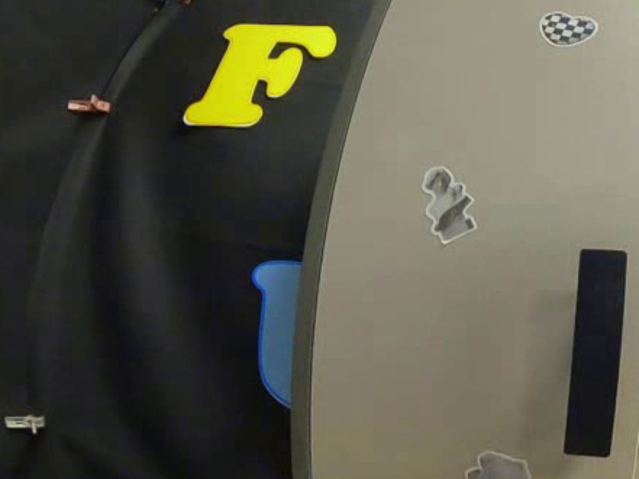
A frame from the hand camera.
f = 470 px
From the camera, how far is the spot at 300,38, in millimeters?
About 1117 millimeters.
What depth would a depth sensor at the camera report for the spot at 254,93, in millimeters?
About 1085 millimeters.
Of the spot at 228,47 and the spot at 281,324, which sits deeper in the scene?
The spot at 228,47.
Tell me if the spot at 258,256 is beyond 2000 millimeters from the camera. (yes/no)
No.
